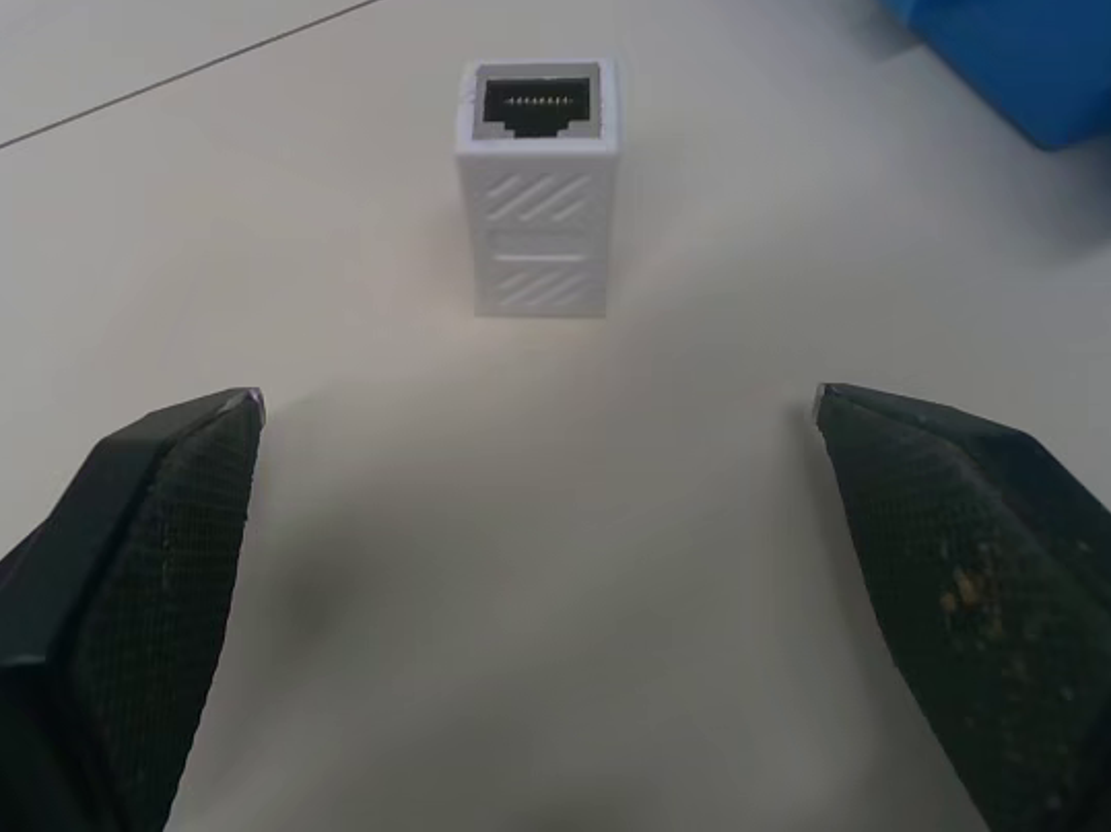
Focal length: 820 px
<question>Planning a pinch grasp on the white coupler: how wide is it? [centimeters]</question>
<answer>1.9 cm</answer>
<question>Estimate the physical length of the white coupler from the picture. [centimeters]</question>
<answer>3.8 cm</answer>
